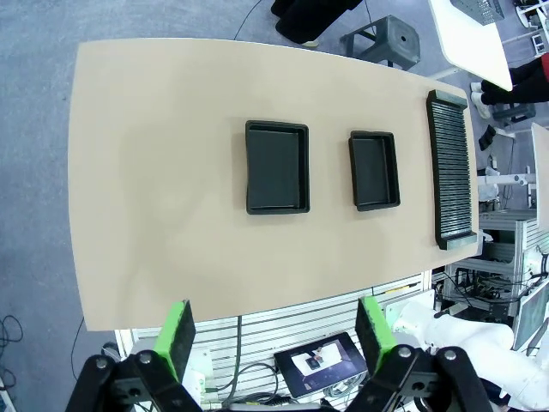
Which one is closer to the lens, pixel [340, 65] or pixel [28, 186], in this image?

pixel [340, 65]

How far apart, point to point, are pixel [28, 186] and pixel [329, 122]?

1372 millimetres

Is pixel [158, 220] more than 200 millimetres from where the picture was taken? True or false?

true

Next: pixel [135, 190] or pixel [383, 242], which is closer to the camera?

pixel [135, 190]

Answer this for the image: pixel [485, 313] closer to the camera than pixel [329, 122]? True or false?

false

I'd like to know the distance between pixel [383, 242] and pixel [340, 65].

470 millimetres

